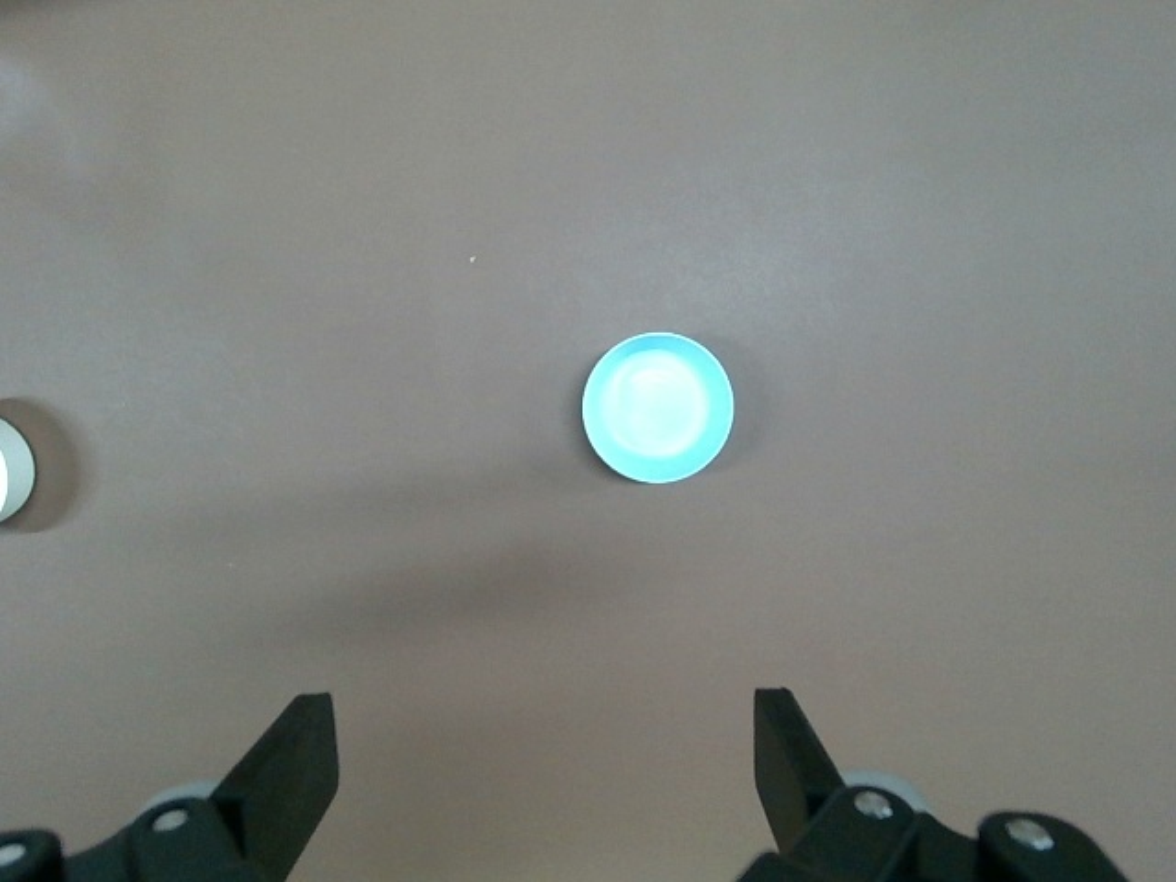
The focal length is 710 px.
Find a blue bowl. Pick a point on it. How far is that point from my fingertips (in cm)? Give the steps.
Where the fingertips would meet: pixel (545, 702), depth ~ 16.4 cm
Blue bowl: pixel (658, 408), depth ~ 59.2 cm
Ahead = object depth - fingertip depth = 59.2 - 16.4 = 42.8 cm
Right of the fingertips ~ 6.6 cm
Down from the fingertips ~ -8.9 cm
Total distance = sqrt(ahead**2 + right**2 + down**2) = sqrt(42.8**2 + 6.6**2 + (-8.9)**2) = 44.2 cm
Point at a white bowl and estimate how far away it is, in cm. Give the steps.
Pixel: (15, 469)
Edge pixels: (18, 430), (18, 513)
Apparent size = 513 - 430 = 83 px
Physical size ~ 7.3 cm
Depth = focal length * physical size / apparent size = 710 * 7.3 / 83 = 62.4 cm
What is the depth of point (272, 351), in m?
0.607
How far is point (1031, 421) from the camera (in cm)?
59.6
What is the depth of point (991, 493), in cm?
60.5
